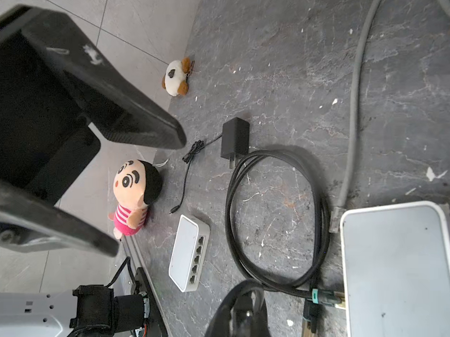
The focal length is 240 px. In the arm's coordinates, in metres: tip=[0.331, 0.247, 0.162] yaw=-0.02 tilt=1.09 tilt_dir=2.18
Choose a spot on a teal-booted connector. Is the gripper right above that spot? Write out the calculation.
Teal-booted connector: at (321, 296)
Where the gripper would land: (370, 300)
Error right in the image ~ -0.043 m
Error up in the image ~ 0.000 m
Image right, in the arm's axes = (cos(yaw), sin(yaw)) = (cos(-0.02), sin(-0.02)) = (1.000, -0.020)
Image up, in the arm's axes = (-sin(yaw), cos(yaw)) = (0.020, 1.000)
Move = error right * image right + error up * image up = -0.043 * (1.000, -0.020) + 0.000 * (0.020, 1.000) = (-0.043, 0.001) m
Goal = tip + move = (0.331, 0.247) + (-0.043, 0.001) = (0.288, 0.248) m
Distance to move = sqrt((-0.043)**2 + 0.001**2) = 0.043 m
Lined up (within 0.02 m)? 0.043 >= 0.02, so no
